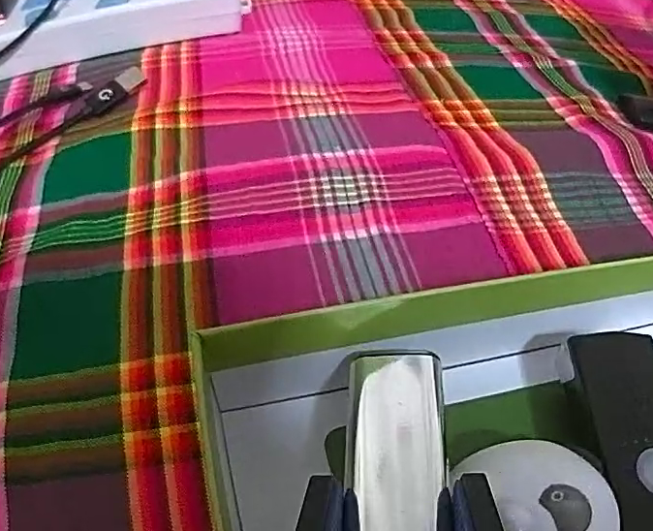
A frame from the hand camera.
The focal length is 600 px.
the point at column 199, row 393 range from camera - 11.9 centimetres
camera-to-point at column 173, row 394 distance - 15.6 centimetres
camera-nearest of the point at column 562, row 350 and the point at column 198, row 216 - the point at column 562, row 350
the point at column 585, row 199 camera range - 21.9 centimetres
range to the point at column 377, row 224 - 20.4 centimetres
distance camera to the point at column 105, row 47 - 29.2 centimetres
